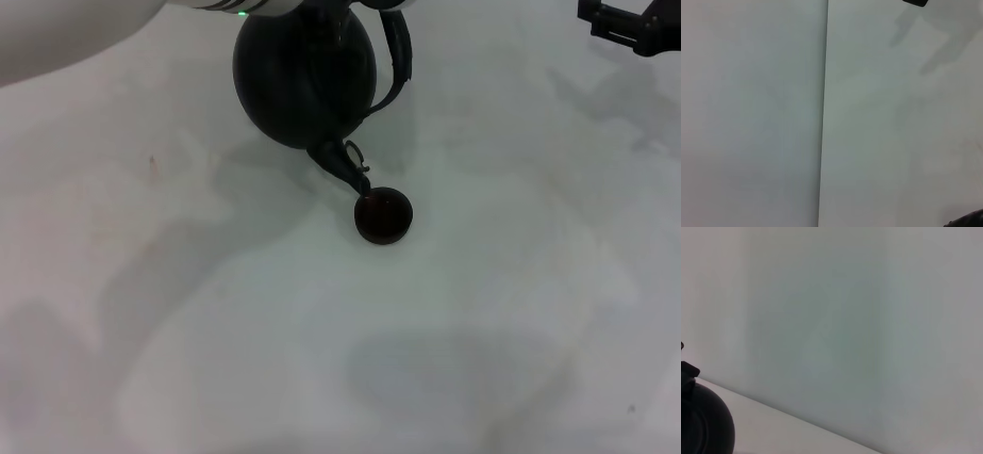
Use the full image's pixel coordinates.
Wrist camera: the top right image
- How far apart are the surface at (944,8) and the surface at (930,142) in real space, point to point? Answer in cm.
= 15.7
- Tell me the distance from the viewpoint to the surface at (944,8). Answer in cm.
= 42.7
- What's the camera's distance to the surface at (930,142)? Answer in cm.
= 38.9
- Depth reading at the surface at (916,56)? Answer in cm.
= 43.3
